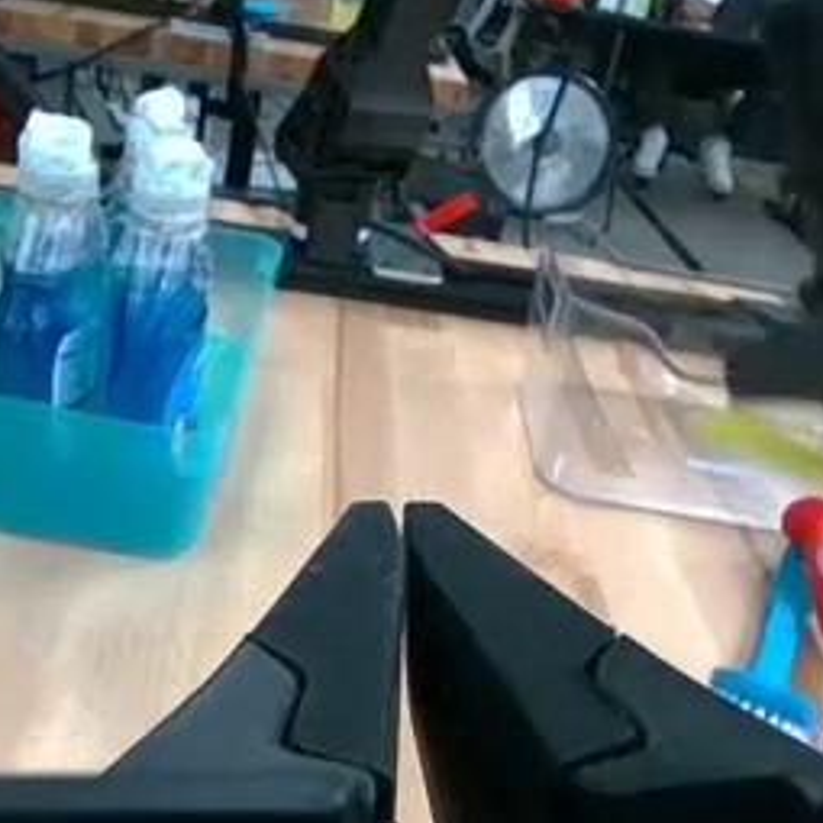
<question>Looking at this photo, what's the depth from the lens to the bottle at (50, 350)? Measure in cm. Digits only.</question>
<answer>41.3</answer>
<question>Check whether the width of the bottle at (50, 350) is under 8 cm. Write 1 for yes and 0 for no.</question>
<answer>1</answer>
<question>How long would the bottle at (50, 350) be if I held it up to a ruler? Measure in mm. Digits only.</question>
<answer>111</answer>
